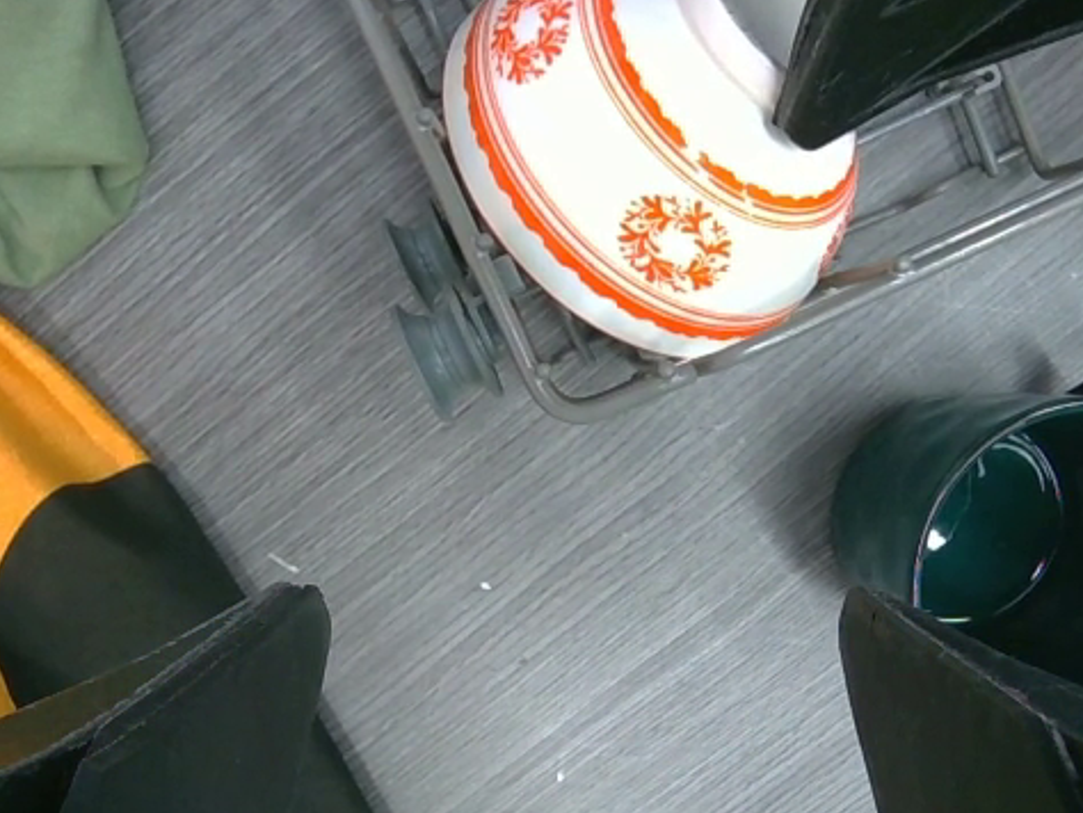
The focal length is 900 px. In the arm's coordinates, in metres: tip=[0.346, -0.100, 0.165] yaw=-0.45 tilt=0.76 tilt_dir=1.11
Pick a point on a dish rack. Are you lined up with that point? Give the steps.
Dish rack: at (419, 17)
Spot straight below the gripper: (581, 499)
Error right in the image: about -0.049 m
Error up in the image: about 0.151 m
Image right, in the arm's axes = (cos(yaw), sin(yaw)) = (cos(-0.45), sin(-0.45)) = (0.900, -0.435)
Image up, in the arm's axes = (-sin(yaw), cos(yaw)) = (0.435, 0.900)
Move = error right * image right + error up * image up = -0.049 * (0.900, -0.435) + 0.151 * (0.435, 0.900) = (0.022, 0.157) m
Goal = tip + move = (0.346, -0.100) + (0.022, 0.157) = (0.368, 0.057) m
Distance to move = sqrt(0.022^2 + 0.157^2) = 0.159 m
Lined up (within 0.02 m)? 0.159 >= 0.02, so no
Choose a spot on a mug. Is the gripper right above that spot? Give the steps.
Mug: at (1072, 526)
Spot straight below the gripper: (581, 499)
Error right in the image: about 0.159 m
Error up in the image: about -0.008 m
Image right, in the arm's axes = (cos(yaw), sin(yaw)) = (cos(-0.45), sin(-0.45)) = (0.900, -0.435)
Image up, in the arm's axes = (-sin(yaw), cos(yaw)) = (0.435, 0.900)
Move = error right * image right + error up * image up = 0.159 * (0.900, -0.435) + (-0.008) * (0.435, 0.900) = (0.140, -0.076) m
Goal = tip + move = (0.346, -0.100) + (0.140, -0.076) = (0.486, -0.176) m
Distance to move = sqrt(0.140^2 + (-0.076)^2) = 0.159 m
Lined up (within 0.02 m)? 0.159 >= 0.02, so no
